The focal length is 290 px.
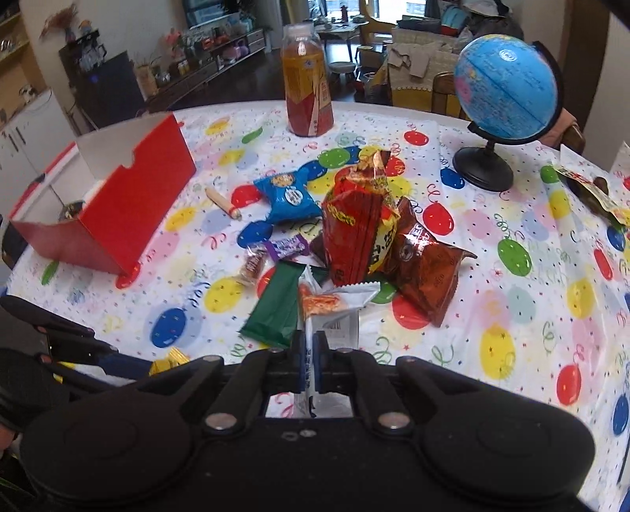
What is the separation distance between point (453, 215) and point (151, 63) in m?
3.136

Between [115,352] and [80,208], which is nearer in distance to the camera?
[115,352]

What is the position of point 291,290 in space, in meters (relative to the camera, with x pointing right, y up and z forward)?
(-0.016, -0.020, 0.263)

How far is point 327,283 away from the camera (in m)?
0.270

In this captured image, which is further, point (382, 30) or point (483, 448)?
point (382, 30)

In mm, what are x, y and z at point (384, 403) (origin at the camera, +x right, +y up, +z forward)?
(18, -32, 63)

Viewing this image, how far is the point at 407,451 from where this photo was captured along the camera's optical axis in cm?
4.7

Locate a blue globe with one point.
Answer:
[504, 87]

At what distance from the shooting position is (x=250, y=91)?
246.5cm

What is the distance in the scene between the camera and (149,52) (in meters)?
1.996

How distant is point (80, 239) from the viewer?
0.833 feet

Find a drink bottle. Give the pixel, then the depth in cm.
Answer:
(307, 79), 35.3 cm

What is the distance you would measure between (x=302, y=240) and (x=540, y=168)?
38.1 cm

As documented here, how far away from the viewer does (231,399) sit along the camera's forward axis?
65mm

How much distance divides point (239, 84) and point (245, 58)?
0.842 m

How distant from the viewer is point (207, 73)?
8.308ft

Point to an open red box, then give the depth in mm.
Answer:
(118, 209), 277 mm

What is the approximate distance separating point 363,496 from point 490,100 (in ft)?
1.128

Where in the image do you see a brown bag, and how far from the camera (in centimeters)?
[425,272], 23.0 centimeters

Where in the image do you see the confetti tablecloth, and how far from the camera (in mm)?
[492,295], 242 mm

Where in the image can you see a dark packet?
(587, 193)

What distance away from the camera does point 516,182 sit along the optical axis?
332mm
